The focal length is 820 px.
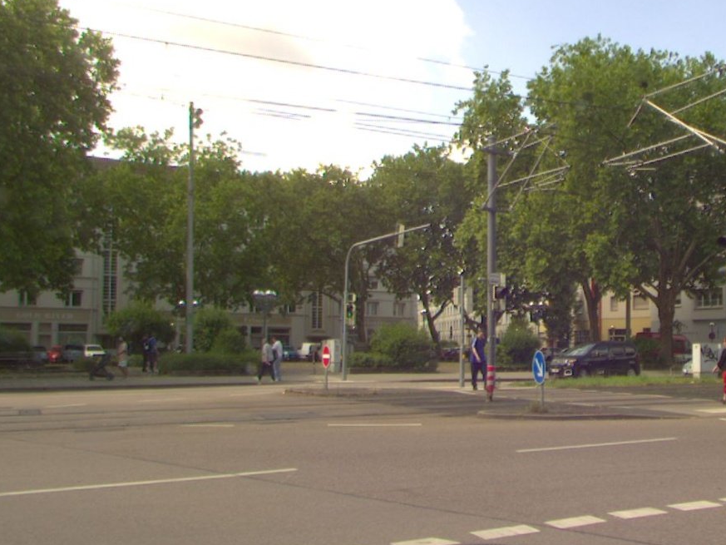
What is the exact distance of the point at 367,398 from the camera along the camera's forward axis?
20.5 m

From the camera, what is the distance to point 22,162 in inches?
1330

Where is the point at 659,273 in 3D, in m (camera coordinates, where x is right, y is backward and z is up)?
(20.89, -55.21, 0.01)

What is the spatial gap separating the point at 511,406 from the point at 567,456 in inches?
290

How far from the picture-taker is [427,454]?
10335 millimetres

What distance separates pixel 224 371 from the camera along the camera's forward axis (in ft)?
123

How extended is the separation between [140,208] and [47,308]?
17.1 meters

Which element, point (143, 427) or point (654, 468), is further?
point (143, 427)

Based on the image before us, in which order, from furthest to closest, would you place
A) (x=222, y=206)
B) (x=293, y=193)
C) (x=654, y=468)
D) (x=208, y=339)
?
(x=293, y=193) > (x=222, y=206) > (x=208, y=339) > (x=654, y=468)

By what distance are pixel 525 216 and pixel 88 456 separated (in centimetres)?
4375

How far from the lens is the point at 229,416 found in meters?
15.3

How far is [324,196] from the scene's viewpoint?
6929cm

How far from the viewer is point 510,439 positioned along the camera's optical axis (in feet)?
38.9

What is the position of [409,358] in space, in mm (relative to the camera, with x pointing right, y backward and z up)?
(2436, -41539, -4192)

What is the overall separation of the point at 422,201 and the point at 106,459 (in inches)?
2460

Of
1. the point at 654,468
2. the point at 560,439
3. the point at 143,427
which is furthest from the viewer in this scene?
the point at 143,427

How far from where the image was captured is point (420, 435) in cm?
1240

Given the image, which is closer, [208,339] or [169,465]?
[169,465]

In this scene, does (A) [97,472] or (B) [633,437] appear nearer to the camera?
(A) [97,472]

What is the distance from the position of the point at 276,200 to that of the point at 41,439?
195ft

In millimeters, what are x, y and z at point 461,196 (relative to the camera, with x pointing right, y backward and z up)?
(8306, -67433, 6025)

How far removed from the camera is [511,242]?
50.5 meters

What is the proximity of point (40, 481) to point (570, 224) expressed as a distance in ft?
139
